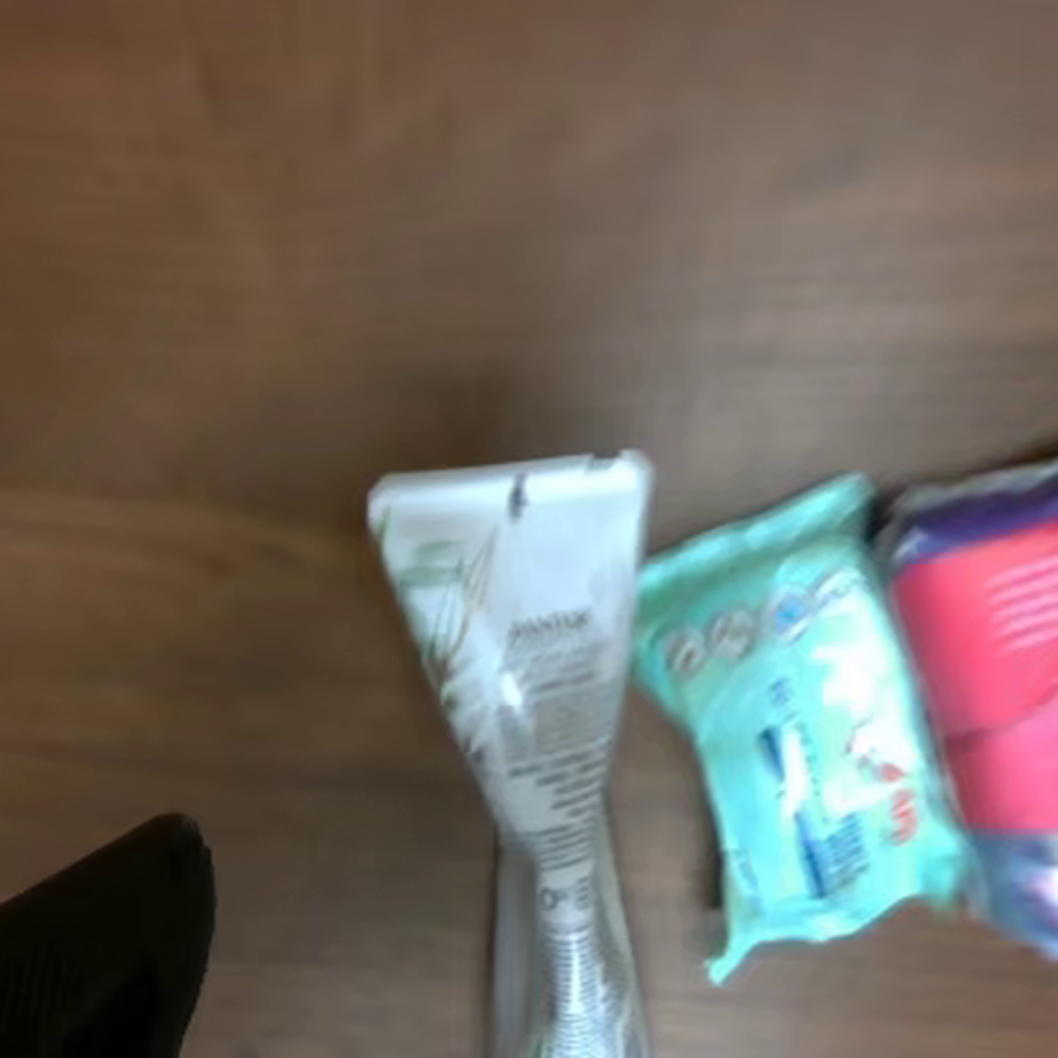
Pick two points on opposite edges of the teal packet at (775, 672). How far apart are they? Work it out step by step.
Actual span ≈ 11.7 cm
Endpoints: (737, 525), (842, 932)
Span in pixels = √((842 - 737)² + (932 - 525)²) = 420 px
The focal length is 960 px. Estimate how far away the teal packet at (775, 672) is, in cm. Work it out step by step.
Depth = focal length × actual span / span in pixels = 960 × 11.7 / 420 = 26.7 cm
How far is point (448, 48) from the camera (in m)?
0.267
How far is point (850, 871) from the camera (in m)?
0.259
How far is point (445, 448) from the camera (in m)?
0.277
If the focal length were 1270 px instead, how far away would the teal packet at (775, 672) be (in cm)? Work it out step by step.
Depth = focal length × actual span / span in pixels = 1270 × 11.7 / 420 = 35.4 cm
